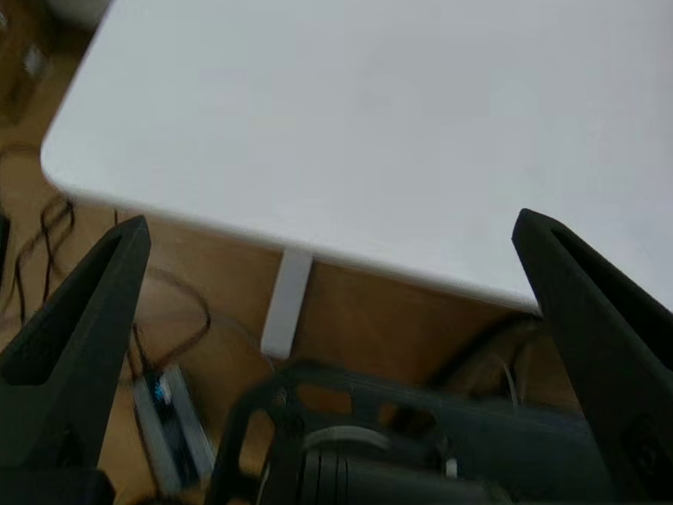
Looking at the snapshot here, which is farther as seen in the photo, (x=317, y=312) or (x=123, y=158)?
(x=317, y=312)

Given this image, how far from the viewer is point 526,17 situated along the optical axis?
390 millimetres

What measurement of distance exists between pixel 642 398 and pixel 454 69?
1.086 feet

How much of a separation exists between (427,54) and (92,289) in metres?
0.339

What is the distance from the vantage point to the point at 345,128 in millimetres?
346

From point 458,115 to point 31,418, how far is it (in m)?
0.342

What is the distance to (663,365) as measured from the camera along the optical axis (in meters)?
0.080

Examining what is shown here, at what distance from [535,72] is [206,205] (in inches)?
10.33

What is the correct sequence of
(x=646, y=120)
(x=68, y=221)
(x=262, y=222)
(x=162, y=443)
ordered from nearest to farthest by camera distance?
(x=262, y=222) < (x=646, y=120) < (x=162, y=443) < (x=68, y=221)

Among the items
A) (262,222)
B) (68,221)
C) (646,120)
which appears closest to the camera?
(262,222)

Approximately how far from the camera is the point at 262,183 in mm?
328

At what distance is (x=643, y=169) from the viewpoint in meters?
0.357

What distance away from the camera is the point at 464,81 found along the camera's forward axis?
367 mm

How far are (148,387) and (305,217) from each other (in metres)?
0.439

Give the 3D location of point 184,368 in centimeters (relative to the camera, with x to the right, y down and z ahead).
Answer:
(-21.1, 16.0, 66.4)

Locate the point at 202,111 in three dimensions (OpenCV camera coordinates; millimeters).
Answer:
(-95, -100, 340)

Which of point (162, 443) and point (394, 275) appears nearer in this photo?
point (394, 275)

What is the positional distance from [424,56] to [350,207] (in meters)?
0.137

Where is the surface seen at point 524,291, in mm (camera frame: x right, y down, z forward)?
(120, 25, 321)

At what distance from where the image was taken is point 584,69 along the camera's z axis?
37.9 cm

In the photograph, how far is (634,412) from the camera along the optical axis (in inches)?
3.28

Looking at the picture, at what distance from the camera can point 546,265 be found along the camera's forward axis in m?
0.112

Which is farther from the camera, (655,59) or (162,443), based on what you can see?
(162,443)
